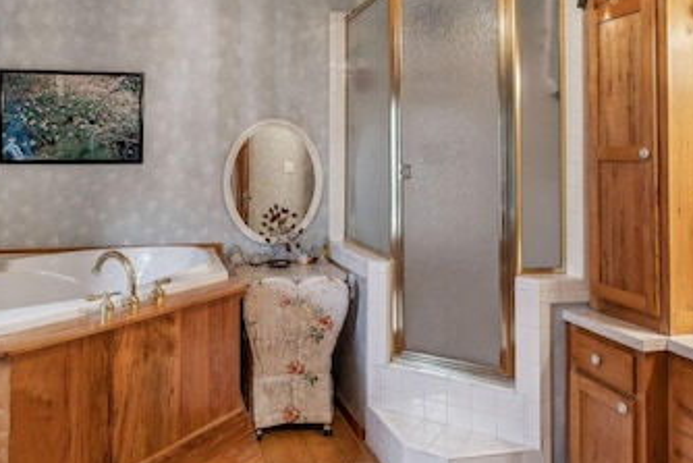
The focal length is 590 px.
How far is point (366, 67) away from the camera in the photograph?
3.21 meters

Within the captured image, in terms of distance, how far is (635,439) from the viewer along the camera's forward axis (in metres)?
2.17

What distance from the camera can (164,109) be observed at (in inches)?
131

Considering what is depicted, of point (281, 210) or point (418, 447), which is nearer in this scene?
point (418, 447)

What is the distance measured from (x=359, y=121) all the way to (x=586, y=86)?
1261mm

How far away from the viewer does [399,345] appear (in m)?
2.91

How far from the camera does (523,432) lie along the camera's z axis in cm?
258

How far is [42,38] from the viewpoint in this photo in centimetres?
312

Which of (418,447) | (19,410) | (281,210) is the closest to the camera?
(19,410)

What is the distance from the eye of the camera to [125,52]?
324 cm

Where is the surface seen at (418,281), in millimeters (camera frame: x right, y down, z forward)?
(330, 226, 2867)

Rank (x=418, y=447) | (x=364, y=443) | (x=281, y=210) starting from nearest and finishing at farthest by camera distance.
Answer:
1. (x=418, y=447)
2. (x=364, y=443)
3. (x=281, y=210)

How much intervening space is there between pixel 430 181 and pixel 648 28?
1.09 meters

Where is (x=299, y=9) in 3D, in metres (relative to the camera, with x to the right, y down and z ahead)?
(-0.29, -1.34, 3.45)

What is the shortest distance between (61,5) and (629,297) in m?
3.15

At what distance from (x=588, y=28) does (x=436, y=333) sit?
1466mm

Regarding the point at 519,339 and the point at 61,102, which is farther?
the point at 61,102

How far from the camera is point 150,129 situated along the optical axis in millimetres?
3322

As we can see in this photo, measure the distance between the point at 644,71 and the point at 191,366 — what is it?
6.43 ft

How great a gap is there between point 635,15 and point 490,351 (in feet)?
4.82

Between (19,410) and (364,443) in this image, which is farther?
(364,443)

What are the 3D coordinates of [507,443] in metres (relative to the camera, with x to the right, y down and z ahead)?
(0.65, 0.86, 2.58)

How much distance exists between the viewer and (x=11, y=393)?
5.46 ft
